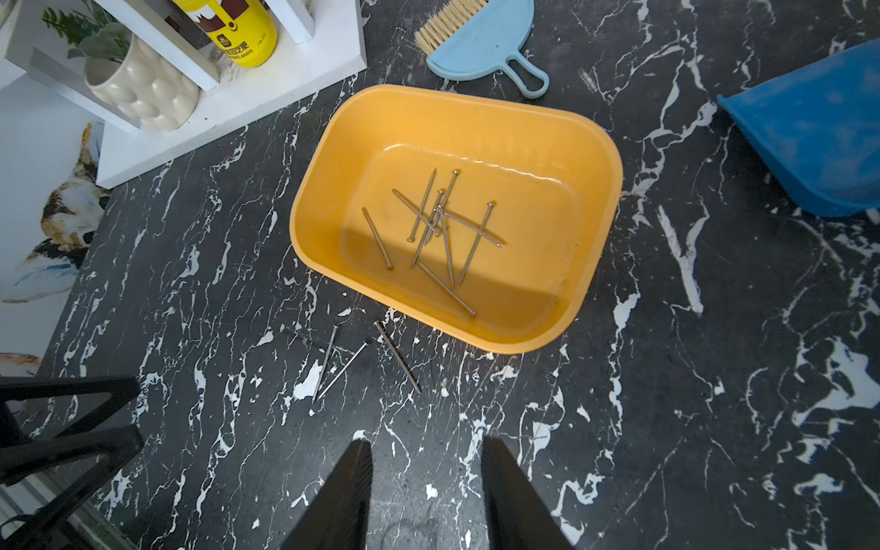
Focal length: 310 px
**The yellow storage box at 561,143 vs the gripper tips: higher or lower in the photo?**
Higher

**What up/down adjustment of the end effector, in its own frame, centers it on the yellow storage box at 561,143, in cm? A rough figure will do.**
Up by 7 cm

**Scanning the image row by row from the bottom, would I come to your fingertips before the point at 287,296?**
Yes

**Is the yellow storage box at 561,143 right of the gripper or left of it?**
Right

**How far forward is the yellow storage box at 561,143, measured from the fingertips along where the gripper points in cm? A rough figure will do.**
19 cm

